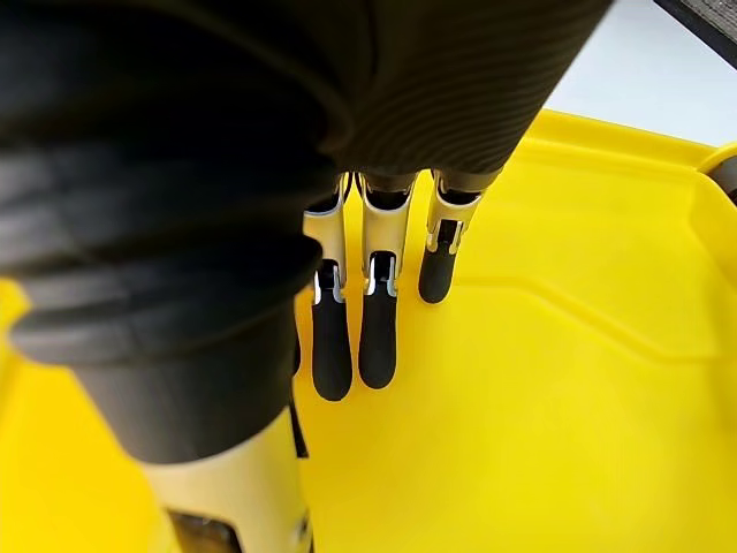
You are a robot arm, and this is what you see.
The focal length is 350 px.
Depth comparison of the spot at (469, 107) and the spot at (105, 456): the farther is the spot at (105, 456).
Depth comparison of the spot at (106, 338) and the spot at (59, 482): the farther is the spot at (59, 482).
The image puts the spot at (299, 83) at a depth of 1.8 in.
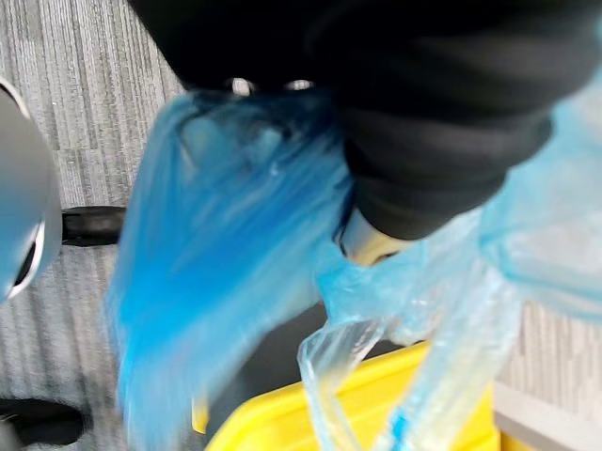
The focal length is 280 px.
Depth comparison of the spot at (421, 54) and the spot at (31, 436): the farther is the spot at (31, 436).
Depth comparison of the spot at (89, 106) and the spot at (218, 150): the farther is the spot at (89, 106).
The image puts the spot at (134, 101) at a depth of 21.7 in.
